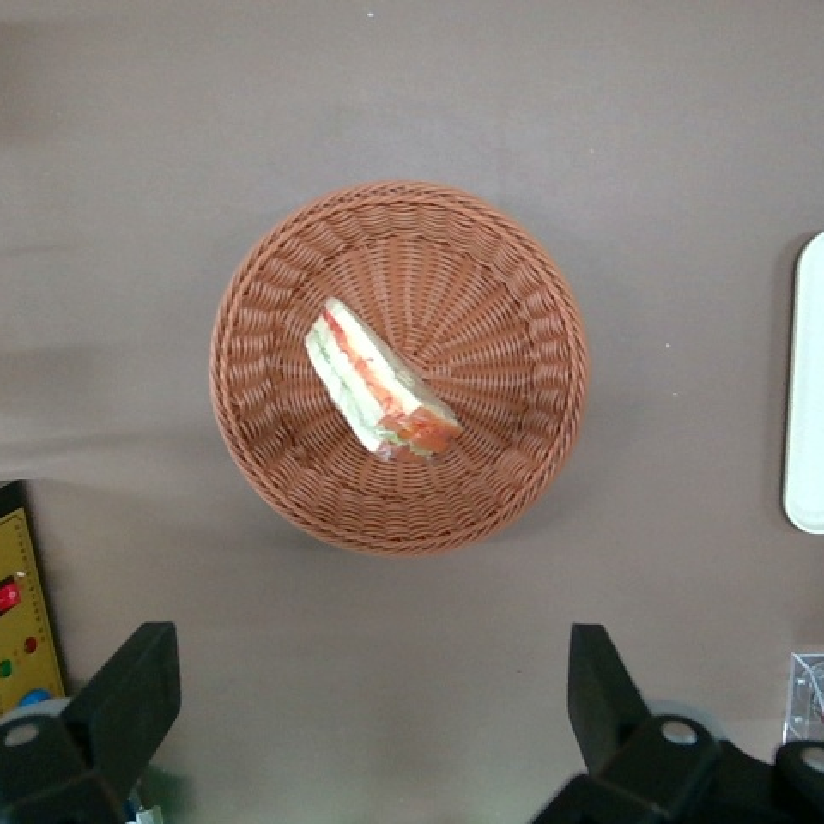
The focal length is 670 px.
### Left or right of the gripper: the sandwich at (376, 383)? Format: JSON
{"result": "left"}

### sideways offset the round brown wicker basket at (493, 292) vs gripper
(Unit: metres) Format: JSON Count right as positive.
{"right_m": 0.067}

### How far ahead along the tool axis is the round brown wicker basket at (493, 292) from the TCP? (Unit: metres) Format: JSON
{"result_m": 0.401}

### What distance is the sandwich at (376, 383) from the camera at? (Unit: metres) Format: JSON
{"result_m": 0.464}

